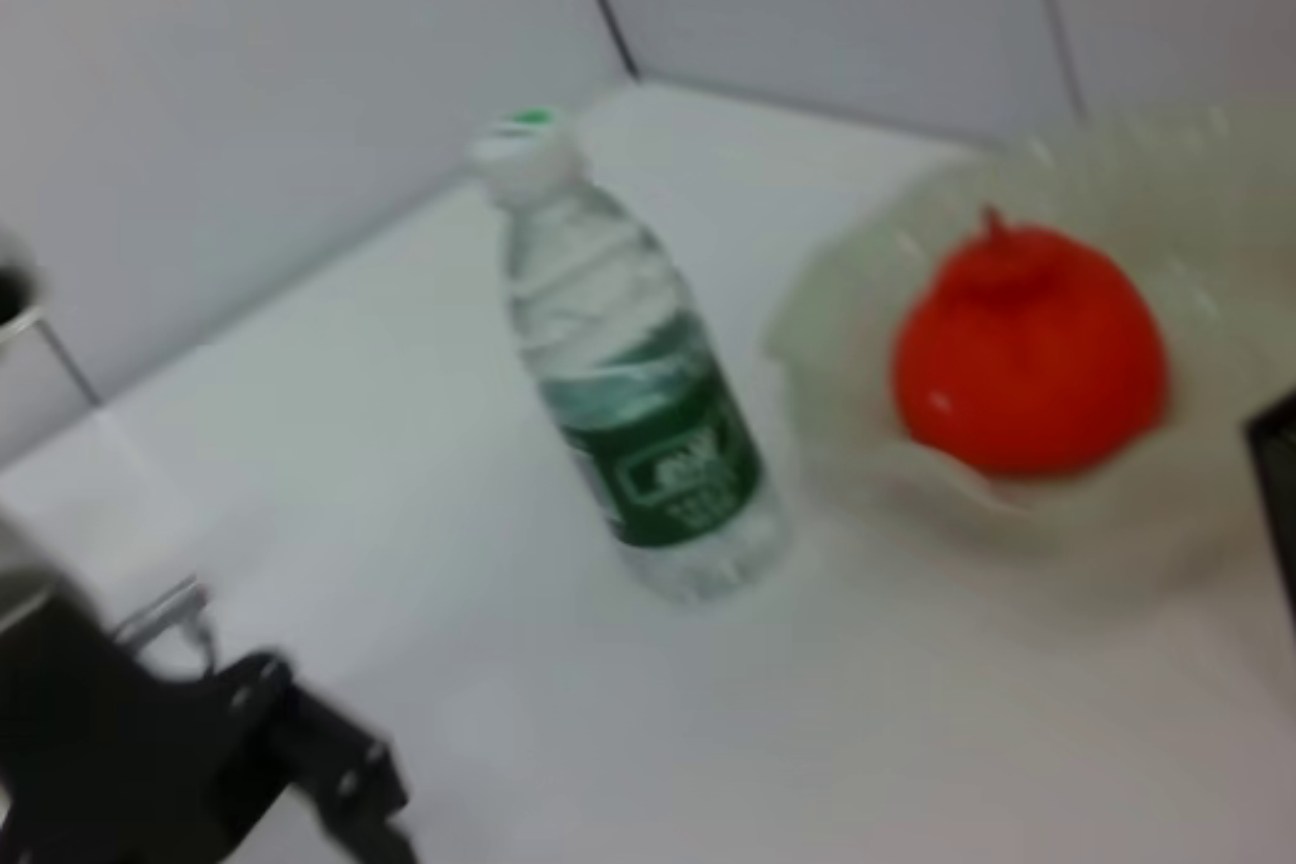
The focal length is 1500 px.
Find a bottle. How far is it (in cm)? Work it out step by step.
Position in the image: (631, 383)
Endpoints: (502, 119), (736, 587)
Size in pixels = √((736 − 502)² + (587 − 119)²) = 523 px
True size ≈ 18.3 cm
Depth = focal length × true size / size in pixels = 1500 × 18.3 / 523 = 52.5 cm
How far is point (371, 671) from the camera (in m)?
0.577
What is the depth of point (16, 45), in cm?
85.4
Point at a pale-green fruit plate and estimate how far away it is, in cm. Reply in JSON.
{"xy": [825, 333], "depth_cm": 54.8}
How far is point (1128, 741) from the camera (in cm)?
40.5
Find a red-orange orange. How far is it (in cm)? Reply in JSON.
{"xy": [1029, 356], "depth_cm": 48.3}
